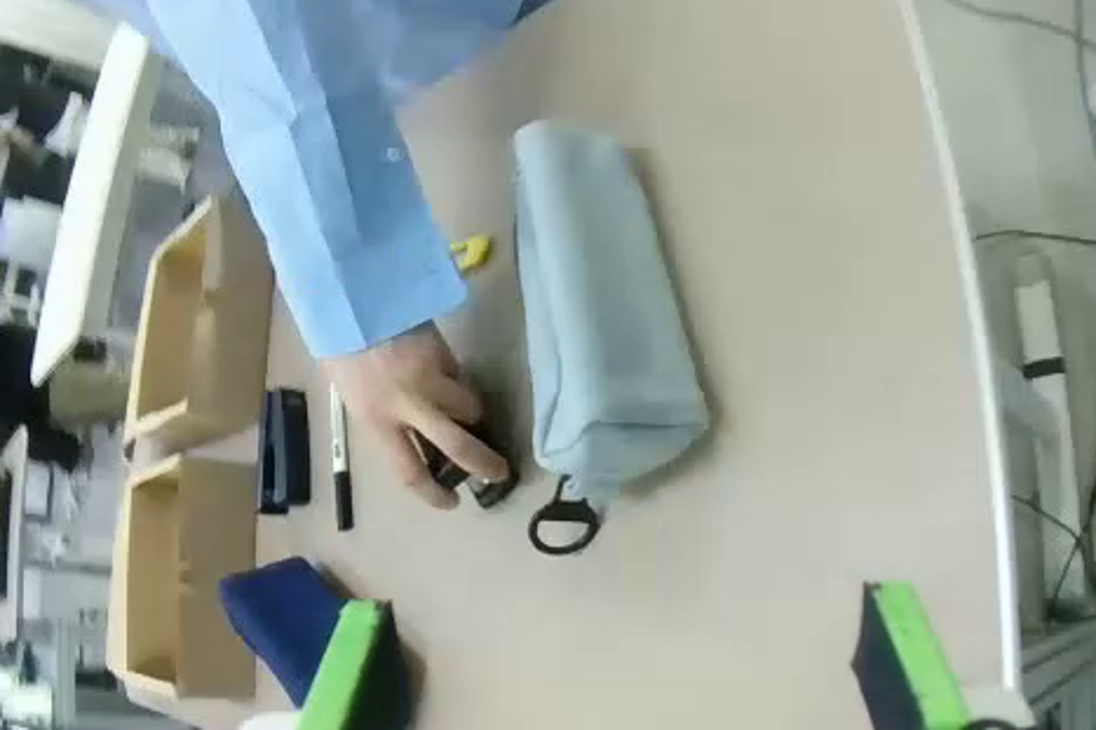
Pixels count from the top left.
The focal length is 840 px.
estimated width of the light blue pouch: 8 cm.
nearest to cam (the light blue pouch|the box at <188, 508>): The light blue pouch.
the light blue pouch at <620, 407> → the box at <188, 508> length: 55 cm.
